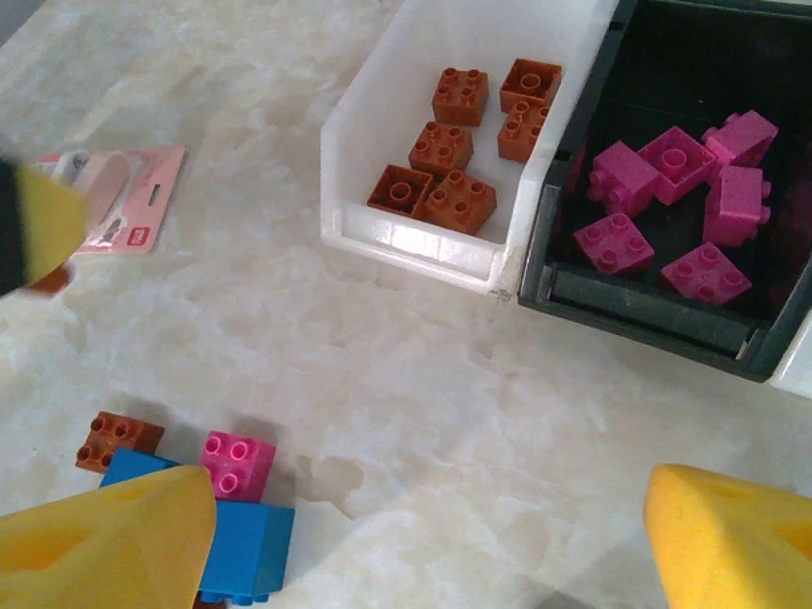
Relative to the hand, does the magenta brick at (704, 275) fall on the left or right? Answer in a sentence.
Answer:
Horizontally, the magenta brick at (704, 275) is offset from the gripper to the right.
Looking through the wrist camera, do I go up or down to face the black bin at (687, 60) head-on? Answer in a sentence.
Answer:
To aim directly at the black bin, the end effector must shift, in its own camera frame, up.
Is the black bin on the gripper's right or left side? Answer in a sentence.
Answer:
With the gripper as reference, the black bin sits to the right.
lateral offset of the pink brick at (238, 462) from the gripper fingers in cm? Answer in a sentence.
Answer:
The side-to-side move that centers the gripper on the pink brick at (238, 462) is 9.8 cm left.
Going 30 cm along the direction the fingers point: short of the pink brick at (238, 462) still?
Answer:
no
